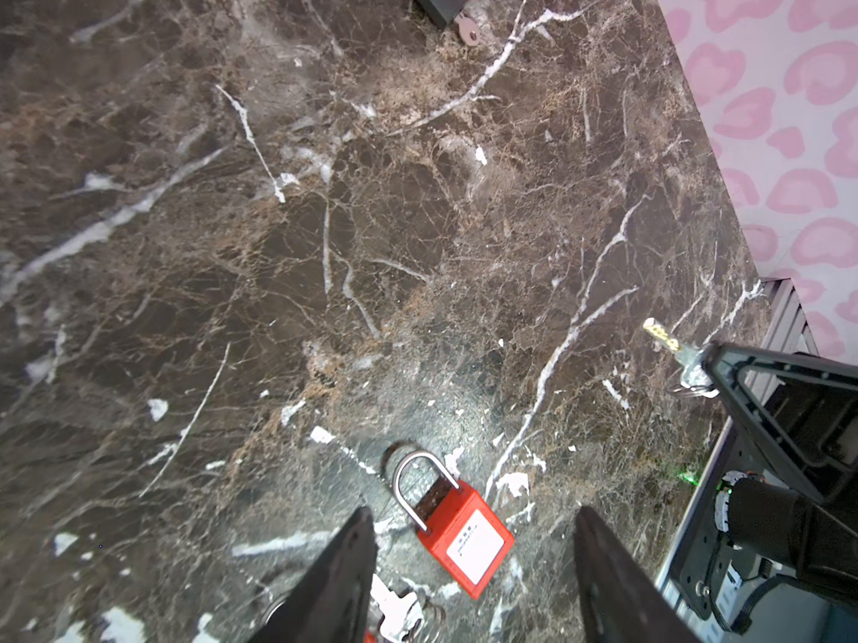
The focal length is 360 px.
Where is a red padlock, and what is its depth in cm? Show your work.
Location: (462, 534)
Edge pixels: (399, 463), (497, 569)
Size in the image = √((497 − 399)² + (569 − 463)²) = 144 px
Physical size ≈ 8.3 cm
Distance = focal length × physical size ÷ size in the image = 360 × 8.3 ÷ 144 = 20.8 cm
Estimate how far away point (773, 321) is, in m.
0.47
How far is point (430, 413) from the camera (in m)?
0.22
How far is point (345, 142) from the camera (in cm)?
19.9
